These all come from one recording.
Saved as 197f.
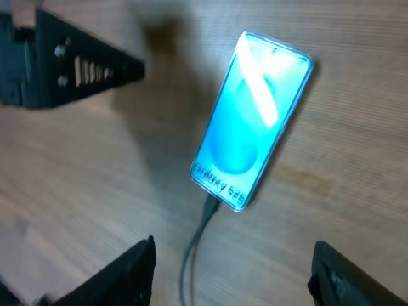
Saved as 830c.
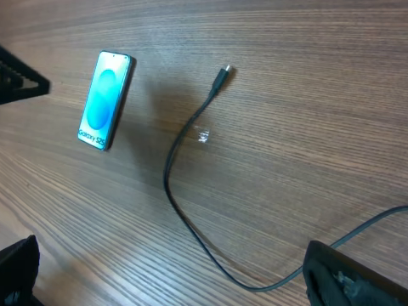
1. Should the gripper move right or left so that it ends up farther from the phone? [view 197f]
left
